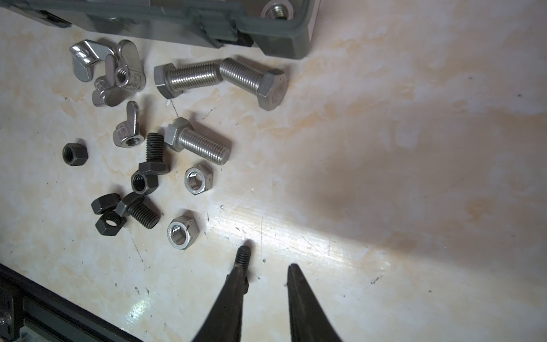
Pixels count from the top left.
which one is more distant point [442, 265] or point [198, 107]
point [198, 107]

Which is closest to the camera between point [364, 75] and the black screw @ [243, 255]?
point [364, 75]

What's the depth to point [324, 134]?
around 5.7 in

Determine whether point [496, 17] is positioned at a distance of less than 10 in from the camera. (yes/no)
yes

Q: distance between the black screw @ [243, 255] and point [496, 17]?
around 8.5 in

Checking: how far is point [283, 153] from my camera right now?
around 6.1 in

